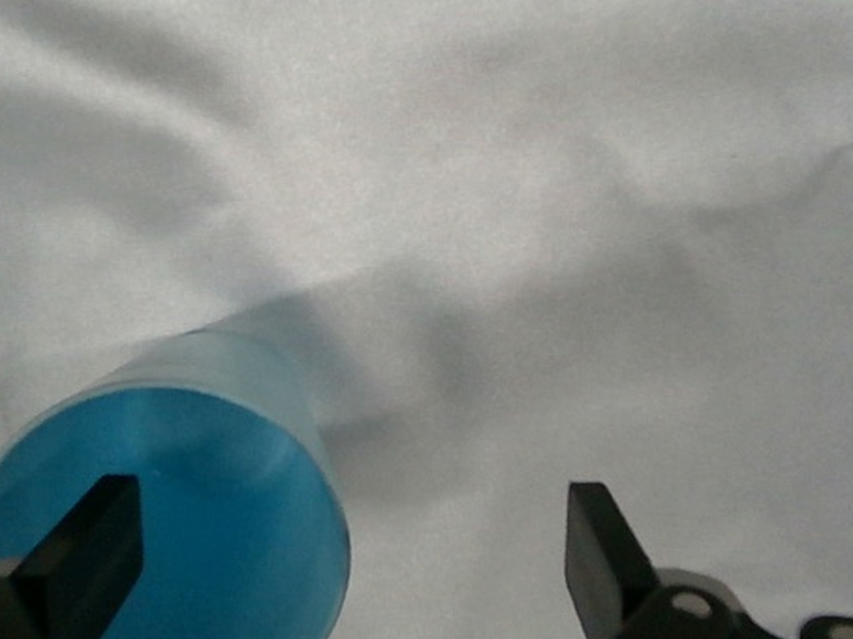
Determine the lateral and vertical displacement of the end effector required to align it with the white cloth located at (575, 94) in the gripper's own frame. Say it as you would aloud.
sixty-two millimetres right, then one hundred millimetres up
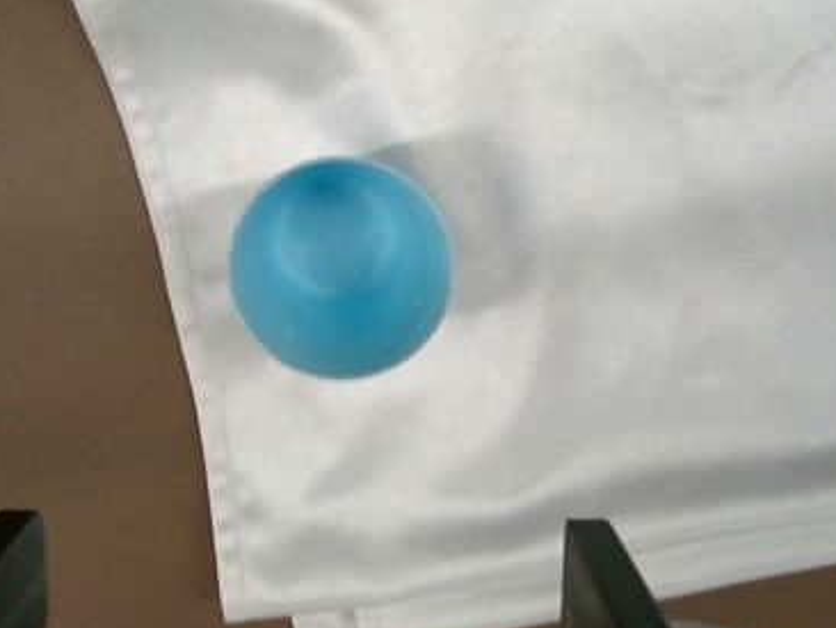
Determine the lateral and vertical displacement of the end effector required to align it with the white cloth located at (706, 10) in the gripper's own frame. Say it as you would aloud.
one hundred fifty-one millimetres right, then one hundred thirty-two millimetres up
